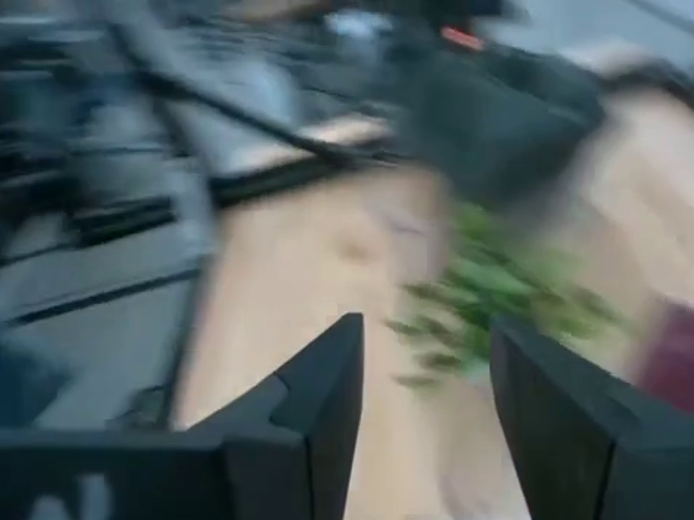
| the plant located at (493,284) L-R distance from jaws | 6.6 centimeters to the right |
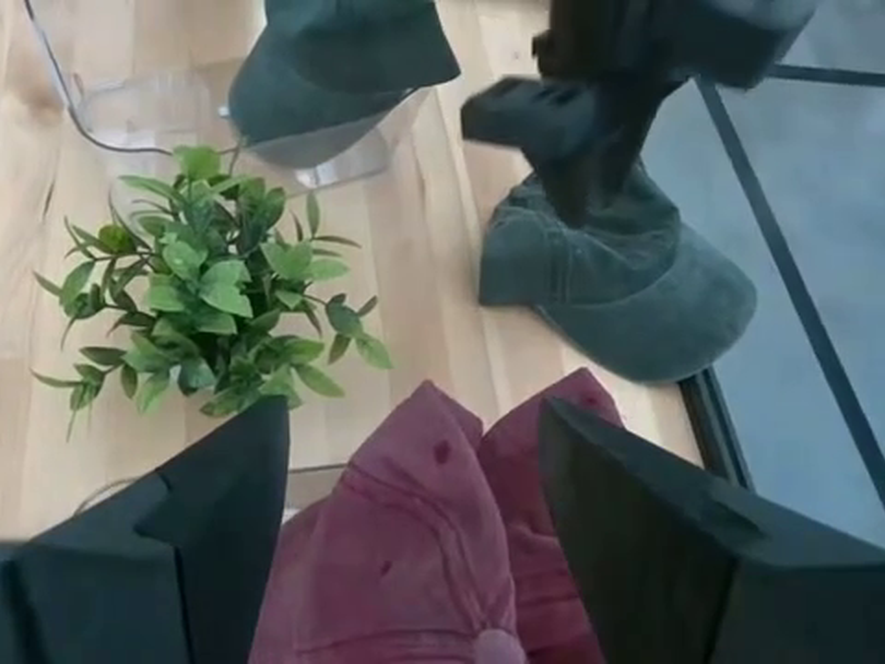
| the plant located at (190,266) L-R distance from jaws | 8.7 centimeters to the left |
